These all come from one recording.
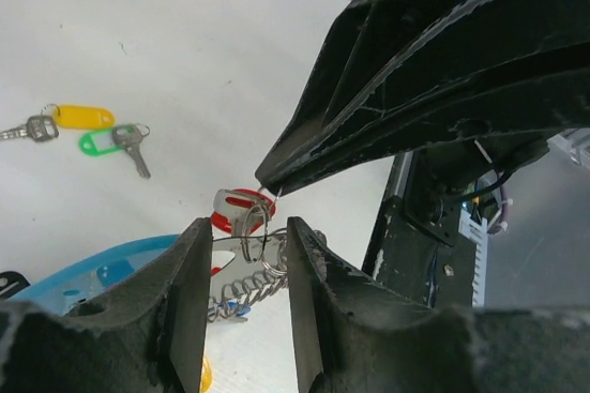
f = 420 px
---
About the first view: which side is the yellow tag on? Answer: left
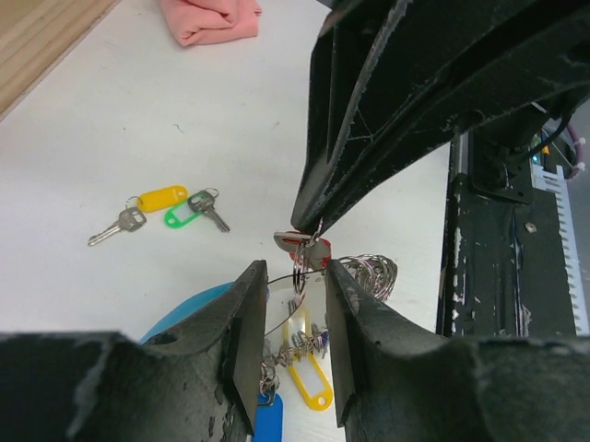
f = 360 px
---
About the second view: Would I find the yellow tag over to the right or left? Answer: left
